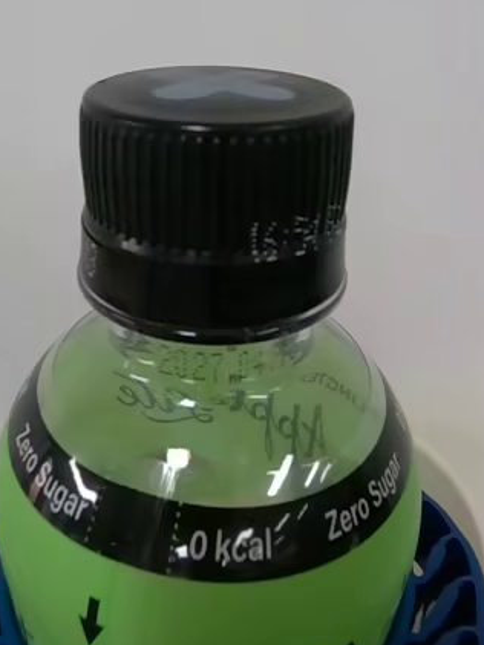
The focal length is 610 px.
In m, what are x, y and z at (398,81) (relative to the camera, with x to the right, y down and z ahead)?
(0.080, -0.123, 0.305)

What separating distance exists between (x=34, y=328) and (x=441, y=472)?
0.287 metres

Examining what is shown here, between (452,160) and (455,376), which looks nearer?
(452,160)

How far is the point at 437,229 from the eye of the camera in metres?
0.339

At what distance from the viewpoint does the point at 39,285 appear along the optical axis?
1.347ft

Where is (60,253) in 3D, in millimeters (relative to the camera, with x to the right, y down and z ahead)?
(-122, -47, 397)

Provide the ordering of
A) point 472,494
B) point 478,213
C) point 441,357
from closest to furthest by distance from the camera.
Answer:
1. point 478,213
2. point 441,357
3. point 472,494

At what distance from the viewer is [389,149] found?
0.318 m

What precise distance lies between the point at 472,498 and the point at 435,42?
0.327m

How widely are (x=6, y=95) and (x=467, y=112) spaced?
0.858ft

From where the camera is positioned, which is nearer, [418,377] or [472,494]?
[418,377]

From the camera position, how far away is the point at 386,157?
0.320 metres

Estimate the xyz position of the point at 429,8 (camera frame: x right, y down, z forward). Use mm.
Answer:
(95, -158, 297)

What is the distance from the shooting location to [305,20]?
321 millimetres

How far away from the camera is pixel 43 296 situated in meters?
0.415

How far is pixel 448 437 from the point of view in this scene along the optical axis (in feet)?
1.425

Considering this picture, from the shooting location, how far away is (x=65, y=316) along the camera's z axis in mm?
425

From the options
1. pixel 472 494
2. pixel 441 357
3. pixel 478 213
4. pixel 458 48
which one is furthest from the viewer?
pixel 472 494

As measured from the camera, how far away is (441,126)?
12.20 inches

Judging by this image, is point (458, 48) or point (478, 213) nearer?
point (458, 48)

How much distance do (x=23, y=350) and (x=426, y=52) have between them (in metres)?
0.332

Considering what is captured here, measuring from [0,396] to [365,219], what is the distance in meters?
0.314

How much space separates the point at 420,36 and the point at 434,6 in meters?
0.016
